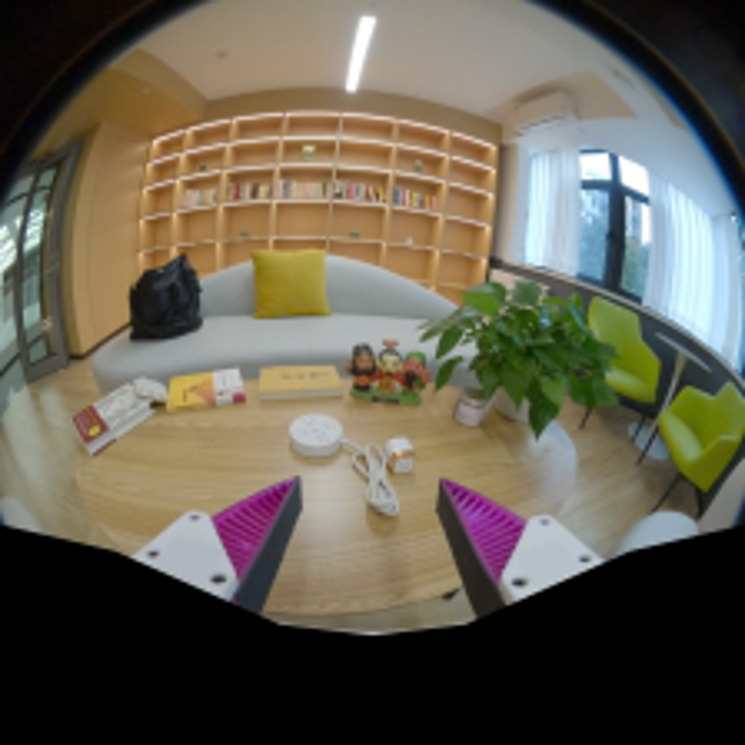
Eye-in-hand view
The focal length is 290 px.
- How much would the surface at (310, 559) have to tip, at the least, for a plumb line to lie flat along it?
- 90 degrees
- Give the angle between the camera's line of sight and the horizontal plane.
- 27 degrees
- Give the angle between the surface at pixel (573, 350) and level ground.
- 29 degrees
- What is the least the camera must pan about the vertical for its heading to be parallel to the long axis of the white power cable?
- 20 degrees
